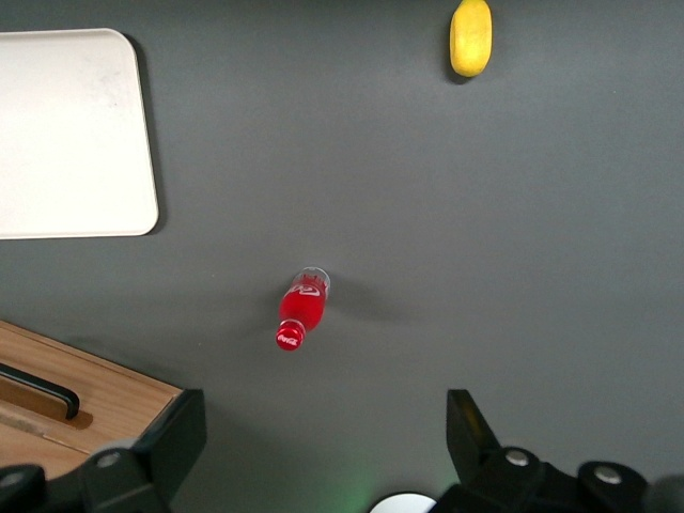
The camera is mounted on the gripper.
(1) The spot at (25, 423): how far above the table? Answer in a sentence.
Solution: It's 15.4 cm up.
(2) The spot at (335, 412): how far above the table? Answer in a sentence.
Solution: It's 0.0 cm up.
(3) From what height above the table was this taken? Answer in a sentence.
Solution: The camera is at 57.8 cm.
